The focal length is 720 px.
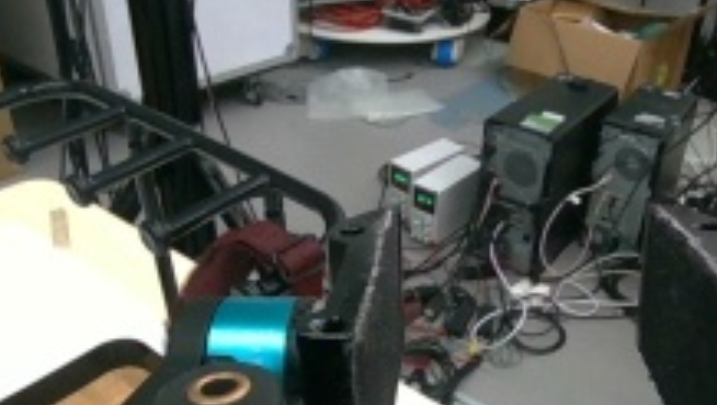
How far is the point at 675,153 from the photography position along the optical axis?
5.480 feet

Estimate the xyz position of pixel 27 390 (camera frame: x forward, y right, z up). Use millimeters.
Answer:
(405, -176, -102)

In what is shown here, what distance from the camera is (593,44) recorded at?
2.43m

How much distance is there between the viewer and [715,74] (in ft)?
8.43

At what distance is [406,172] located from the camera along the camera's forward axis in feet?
5.91

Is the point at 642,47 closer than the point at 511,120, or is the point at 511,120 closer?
the point at 511,120

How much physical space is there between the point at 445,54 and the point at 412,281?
1629mm

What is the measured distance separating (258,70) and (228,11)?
0.25m

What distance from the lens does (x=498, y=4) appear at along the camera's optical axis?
3.24 meters

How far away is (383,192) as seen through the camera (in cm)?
193.2

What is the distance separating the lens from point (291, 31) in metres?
2.67

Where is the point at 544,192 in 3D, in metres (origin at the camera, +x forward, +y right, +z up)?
(1.551, 0.414, 0.022)

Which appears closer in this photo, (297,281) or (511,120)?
(297,281)

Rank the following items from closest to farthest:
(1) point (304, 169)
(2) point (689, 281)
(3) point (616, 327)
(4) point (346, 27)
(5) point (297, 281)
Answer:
(2) point (689, 281) < (5) point (297, 281) < (3) point (616, 327) < (1) point (304, 169) < (4) point (346, 27)

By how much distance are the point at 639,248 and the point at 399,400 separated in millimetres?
1402

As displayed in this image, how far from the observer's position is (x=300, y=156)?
2272 millimetres

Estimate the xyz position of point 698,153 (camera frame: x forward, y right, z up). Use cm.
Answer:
(225.9, 112.9, 16.6)

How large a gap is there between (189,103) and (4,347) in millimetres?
1001

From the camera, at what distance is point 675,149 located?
1.66 m

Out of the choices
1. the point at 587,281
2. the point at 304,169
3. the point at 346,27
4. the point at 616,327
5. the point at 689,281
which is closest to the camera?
the point at 689,281

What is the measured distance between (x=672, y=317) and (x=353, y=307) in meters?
0.04

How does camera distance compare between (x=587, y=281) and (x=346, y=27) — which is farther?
(x=346, y=27)

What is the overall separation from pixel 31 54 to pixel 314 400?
8.315 ft
